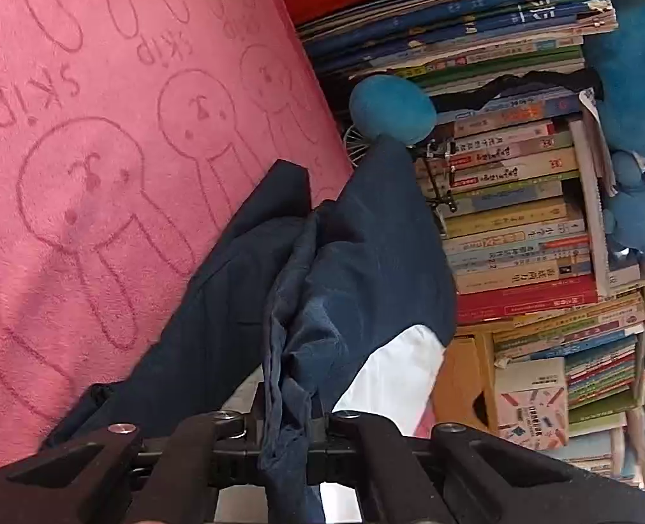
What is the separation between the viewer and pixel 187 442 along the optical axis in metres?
0.09

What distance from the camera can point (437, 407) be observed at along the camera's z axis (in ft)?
1.91

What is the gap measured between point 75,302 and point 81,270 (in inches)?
0.58

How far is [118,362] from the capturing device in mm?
194

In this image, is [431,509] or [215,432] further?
[215,432]

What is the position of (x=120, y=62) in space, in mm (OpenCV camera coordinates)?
(-104, -106, 218)

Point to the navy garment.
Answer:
(345, 274)

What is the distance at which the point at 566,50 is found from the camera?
0.37 metres

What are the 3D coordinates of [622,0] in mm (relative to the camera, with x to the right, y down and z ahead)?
(289, -249, 338)

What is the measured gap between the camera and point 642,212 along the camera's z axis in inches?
16.85

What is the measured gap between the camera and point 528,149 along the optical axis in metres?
0.44

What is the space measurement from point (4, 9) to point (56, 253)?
0.11 meters

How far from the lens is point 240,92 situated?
0.32 metres

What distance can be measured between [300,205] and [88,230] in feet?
0.55

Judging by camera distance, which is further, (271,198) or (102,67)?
(271,198)

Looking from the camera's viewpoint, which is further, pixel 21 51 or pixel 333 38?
pixel 333 38

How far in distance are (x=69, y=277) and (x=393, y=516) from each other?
6.56 inches

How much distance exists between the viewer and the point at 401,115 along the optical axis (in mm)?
398
